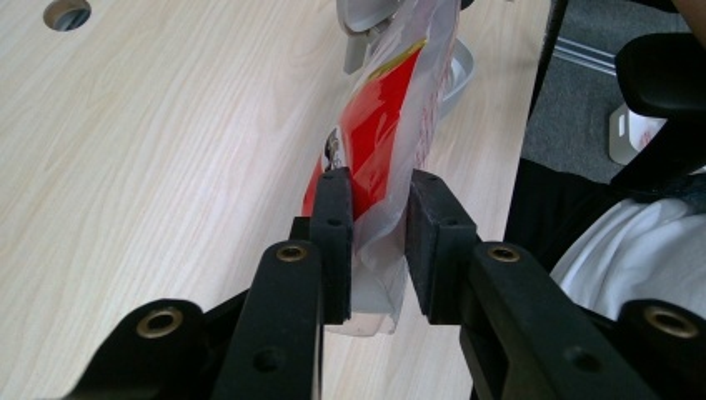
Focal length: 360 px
The distance from the camera to the point at column 360, row 42 is 29.6 centimetres.
The point at column 417, row 189 lies at roughly 10.1 centimetres from the camera.
In camera coordinates, the pouch at column 383, row 125 has a depth of 11.2 centimetres.
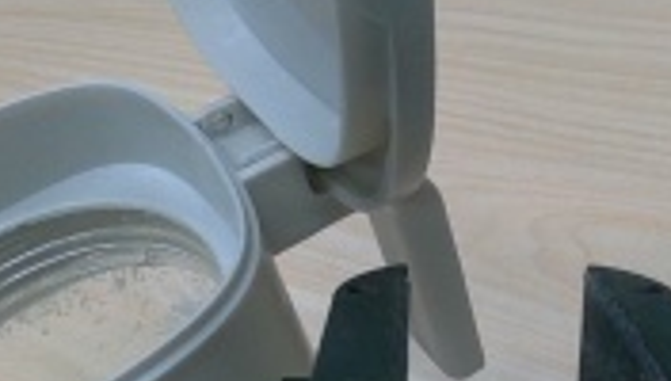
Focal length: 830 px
The distance from the camera to the point at column 276, row 123 is 13.9 centimetres.
The point at column 657, row 108 lies at roughly 28.0 centimetres from the camera.
In camera coordinates, the point at column 337, row 150 has a depth of 11.2 centimetres.
